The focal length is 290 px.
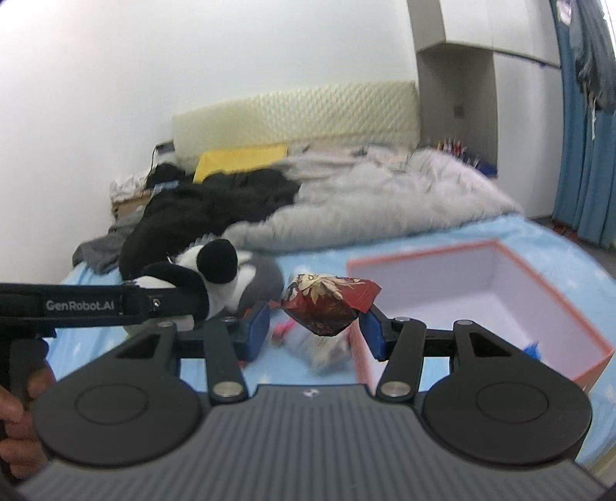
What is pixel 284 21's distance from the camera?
163.1 cm

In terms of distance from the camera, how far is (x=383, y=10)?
1570mm

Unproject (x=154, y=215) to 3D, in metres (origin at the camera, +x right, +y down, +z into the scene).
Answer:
(-0.459, -0.065, 0.733)

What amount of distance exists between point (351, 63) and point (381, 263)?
1.829m

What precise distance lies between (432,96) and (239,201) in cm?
173.0

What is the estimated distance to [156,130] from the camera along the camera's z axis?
76.06 inches

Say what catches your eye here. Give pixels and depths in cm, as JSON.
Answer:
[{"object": "bag", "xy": [327, 304], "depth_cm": 13.1}, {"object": "box", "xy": [496, 304], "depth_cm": 46.5}]

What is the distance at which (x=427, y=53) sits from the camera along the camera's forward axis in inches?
63.90

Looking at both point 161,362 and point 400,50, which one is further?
point 400,50

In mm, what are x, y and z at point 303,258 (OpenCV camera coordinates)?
(-26, 53, 735)

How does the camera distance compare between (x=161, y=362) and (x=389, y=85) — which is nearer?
(x=161, y=362)

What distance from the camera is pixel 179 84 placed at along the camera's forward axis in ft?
5.899

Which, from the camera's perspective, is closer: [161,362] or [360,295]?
[161,362]

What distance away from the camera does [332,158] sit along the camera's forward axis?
1.217 m

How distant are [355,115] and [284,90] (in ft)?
1.747

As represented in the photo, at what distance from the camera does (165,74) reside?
68.83 inches

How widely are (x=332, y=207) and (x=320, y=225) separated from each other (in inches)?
2.78

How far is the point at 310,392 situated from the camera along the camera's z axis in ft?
0.183
